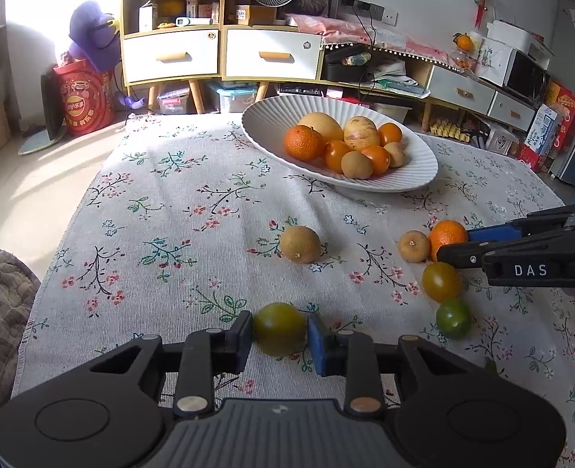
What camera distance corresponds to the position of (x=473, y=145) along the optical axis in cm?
136.5

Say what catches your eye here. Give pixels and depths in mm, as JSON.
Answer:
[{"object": "green-yellow tomato", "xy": [280, 328], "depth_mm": 135}, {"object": "counter", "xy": [162, 202], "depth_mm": 227}]

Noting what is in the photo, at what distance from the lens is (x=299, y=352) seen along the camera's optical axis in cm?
15.2

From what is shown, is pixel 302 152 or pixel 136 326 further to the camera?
pixel 302 152

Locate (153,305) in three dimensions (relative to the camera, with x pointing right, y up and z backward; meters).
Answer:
(-0.078, -0.041, -0.155)

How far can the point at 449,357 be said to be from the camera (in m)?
0.076

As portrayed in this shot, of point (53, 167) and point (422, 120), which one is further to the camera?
point (422, 120)

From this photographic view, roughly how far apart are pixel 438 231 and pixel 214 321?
0.172 m

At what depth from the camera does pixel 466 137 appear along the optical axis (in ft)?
4.483

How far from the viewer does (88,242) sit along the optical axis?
0.181 m

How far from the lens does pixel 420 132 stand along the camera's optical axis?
1.321 meters

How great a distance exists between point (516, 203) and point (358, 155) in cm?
27.6

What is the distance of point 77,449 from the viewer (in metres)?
0.034

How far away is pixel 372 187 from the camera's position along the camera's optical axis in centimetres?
21.2

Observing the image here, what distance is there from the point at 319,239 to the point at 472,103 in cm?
152.4

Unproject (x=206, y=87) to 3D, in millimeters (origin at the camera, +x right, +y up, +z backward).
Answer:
(-330, 612, -1085)

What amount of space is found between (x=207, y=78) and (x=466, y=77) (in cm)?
119.7

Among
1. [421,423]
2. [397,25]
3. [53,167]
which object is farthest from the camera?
[397,25]
